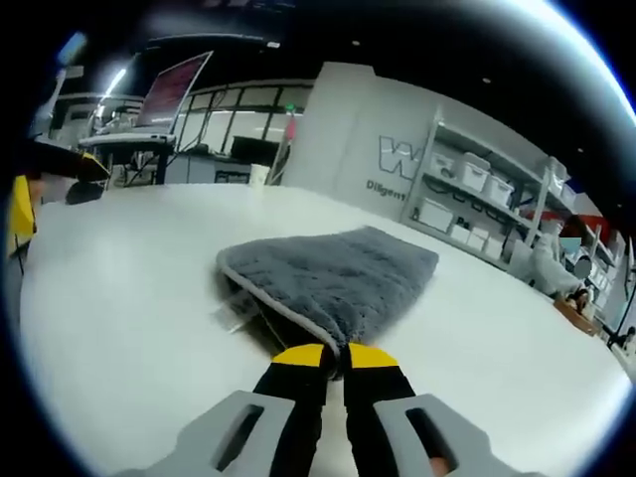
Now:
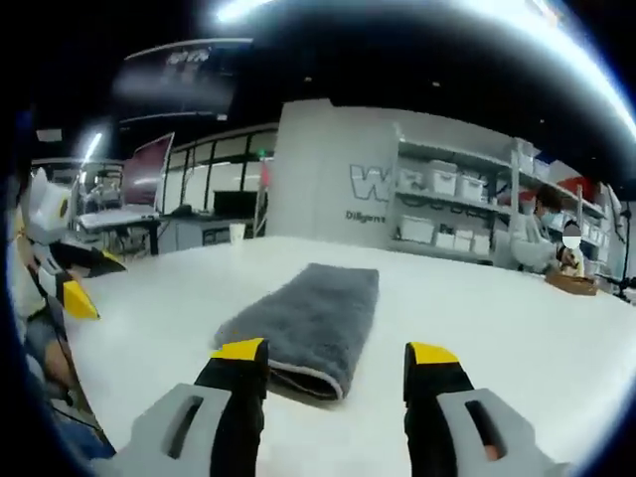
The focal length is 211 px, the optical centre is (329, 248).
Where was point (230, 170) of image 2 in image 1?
[254, 119]
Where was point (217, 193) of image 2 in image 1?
[237, 138]
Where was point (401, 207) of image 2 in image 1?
[424, 189]
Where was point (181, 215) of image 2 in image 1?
[196, 153]
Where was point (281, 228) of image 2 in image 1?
[299, 182]
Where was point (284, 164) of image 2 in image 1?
[314, 121]
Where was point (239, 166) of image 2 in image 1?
[265, 116]
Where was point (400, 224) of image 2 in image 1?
[420, 205]
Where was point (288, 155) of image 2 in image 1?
[319, 113]
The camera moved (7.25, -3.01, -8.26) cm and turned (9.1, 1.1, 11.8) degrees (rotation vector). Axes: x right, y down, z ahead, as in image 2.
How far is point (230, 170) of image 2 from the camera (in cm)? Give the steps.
Match in image 1: (254, 119)
Lens distortion: too large to triangulate
Depth by eye ≈ 361.7 cm
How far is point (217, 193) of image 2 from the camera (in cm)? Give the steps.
Match in image 1: (237, 138)
Lens distortion: too large to triangulate
Depth by eye ≈ 332.6 cm
